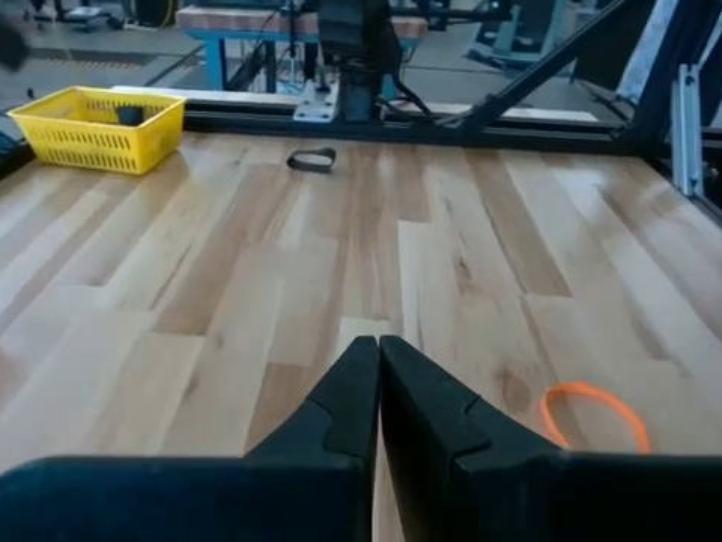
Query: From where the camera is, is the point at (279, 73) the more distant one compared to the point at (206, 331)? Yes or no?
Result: Yes.
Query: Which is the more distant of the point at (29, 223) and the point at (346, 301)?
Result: The point at (29, 223).
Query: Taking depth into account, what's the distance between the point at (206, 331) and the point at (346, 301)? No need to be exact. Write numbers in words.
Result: Ten centimetres.
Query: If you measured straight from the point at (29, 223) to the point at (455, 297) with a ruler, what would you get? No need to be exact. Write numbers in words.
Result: Thirty-seven centimetres.
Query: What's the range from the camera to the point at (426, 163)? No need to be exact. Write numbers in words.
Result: Fifty-eight centimetres.
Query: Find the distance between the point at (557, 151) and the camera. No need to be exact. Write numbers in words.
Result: Sixty-three centimetres.
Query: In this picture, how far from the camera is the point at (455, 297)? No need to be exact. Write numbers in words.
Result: Thirty-seven centimetres.
